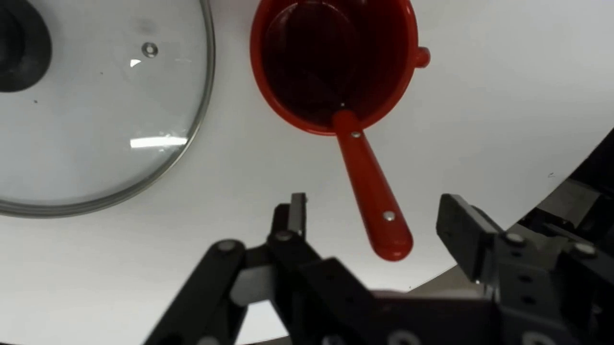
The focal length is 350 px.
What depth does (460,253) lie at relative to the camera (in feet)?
0.485

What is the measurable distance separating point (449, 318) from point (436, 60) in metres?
0.240

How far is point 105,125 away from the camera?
0.837 feet

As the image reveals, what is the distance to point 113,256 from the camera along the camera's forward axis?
284 millimetres

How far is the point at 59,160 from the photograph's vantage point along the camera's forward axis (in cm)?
25.7

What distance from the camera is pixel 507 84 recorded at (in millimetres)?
296

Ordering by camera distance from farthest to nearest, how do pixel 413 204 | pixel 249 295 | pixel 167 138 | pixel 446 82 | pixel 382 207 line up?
pixel 413 204, pixel 446 82, pixel 167 138, pixel 382 207, pixel 249 295

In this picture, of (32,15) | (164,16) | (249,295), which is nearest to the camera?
(249,295)

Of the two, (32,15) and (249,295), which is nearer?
(249,295)

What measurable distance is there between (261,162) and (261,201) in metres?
0.034

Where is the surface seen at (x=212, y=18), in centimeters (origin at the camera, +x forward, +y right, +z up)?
(24.9, -6.7, 11.0)

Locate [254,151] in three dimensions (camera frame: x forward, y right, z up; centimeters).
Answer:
(27.9, -4.1, 1.8)

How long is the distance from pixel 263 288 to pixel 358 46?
193 millimetres

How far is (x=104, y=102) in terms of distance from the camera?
0.251 meters

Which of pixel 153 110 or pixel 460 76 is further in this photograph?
pixel 460 76

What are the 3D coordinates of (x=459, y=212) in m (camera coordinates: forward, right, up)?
(0.151, 0.065, -0.017)

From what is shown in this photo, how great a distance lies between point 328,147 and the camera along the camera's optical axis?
0.288m

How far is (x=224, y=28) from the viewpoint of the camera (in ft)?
0.826

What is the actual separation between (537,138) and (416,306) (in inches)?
11.51

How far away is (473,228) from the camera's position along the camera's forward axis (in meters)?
0.137

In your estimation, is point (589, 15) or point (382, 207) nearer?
point (382, 207)

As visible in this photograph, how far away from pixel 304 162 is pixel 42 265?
221 millimetres

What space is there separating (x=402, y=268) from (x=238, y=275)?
25.9 cm
